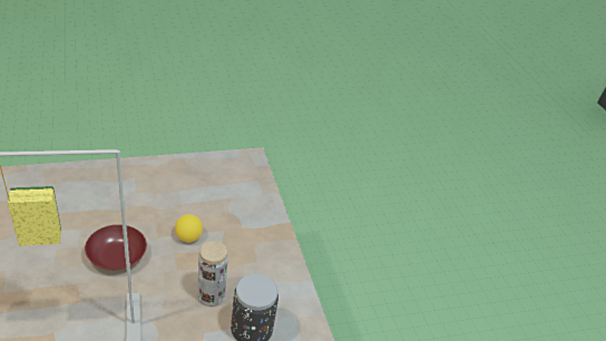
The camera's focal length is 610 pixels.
### am i right that pixel (106, 167) is further from camera than the jar at (254, 310)
Yes.

### Pixel (554, 315) or pixel (244, 319): which one is nearer the camera? Answer in a sentence.
Pixel (244, 319) is closest.

### What is the range offset of pixel (101, 194) behind pixel (50, 293) in centimetres? Tell me briefly.
About 26cm.

### Checking: how far is pixel (95, 250) from my camera right now in centimetres? Answer in a sentence.
Pixel (95, 250) sits about 136cm away.

### Pixel (252, 260) — depth in centimetres? Tell me briefly.
142cm.

### What distance separates the jar at (254, 310) from pixel (252, 260) in centimetres? Answer in a sentence.
That's roughly 27cm.

